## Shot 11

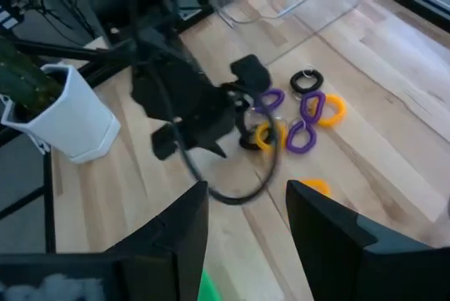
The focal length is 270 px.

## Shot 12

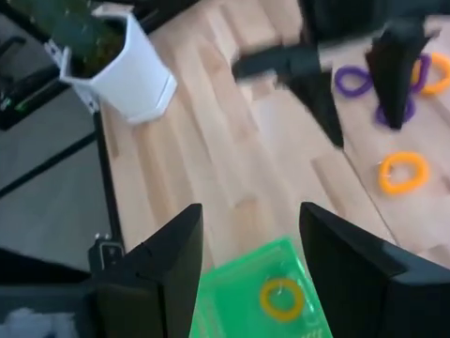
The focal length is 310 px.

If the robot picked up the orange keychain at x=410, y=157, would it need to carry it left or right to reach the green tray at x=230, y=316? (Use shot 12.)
left
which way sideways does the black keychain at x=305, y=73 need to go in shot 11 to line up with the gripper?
left
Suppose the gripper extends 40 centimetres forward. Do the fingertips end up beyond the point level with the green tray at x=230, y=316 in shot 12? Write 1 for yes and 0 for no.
1
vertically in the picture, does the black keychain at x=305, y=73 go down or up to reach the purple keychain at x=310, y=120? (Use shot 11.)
down
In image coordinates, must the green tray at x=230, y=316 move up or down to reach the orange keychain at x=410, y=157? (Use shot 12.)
up
